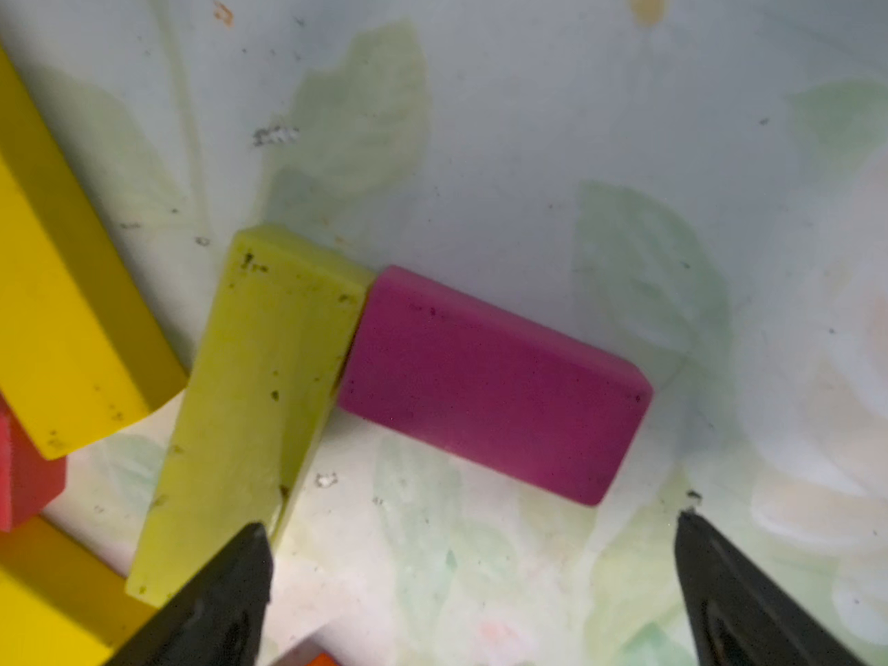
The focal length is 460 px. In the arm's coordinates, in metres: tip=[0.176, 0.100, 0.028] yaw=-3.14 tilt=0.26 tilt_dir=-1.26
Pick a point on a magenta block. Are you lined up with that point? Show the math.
Magenta block: at (491, 386)
Where the gripper would land: (466, 469)
Offset right in the image ≈ 0.006 m
Offset up in the image ≈ 0.028 m
Image right, in the arm's axes = (cos(yaw), sin(yaw)) = (cos(-3.14), sin(-3.14)) = (-1.000, -0.002)
Image up, in the arm's axes = (-sin(yaw), cos(yaw)) = (0.002, -1.000)
Move = offset right × image right + offset up × image up = 0.006 × (-1.000, -0.002) + 0.028 × (0.002, -1.000) = (-0.006, -0.028) m
Target = tip + move = (0.176, 0.100) + (-0.006, -0.028) = (0.170, 0.072) m
Distance to move = √((-0.006)² + (-0.028)²) = 0.029 m
Lined up (within 0.02 m)? 0.029 ≥ 0.02, so no
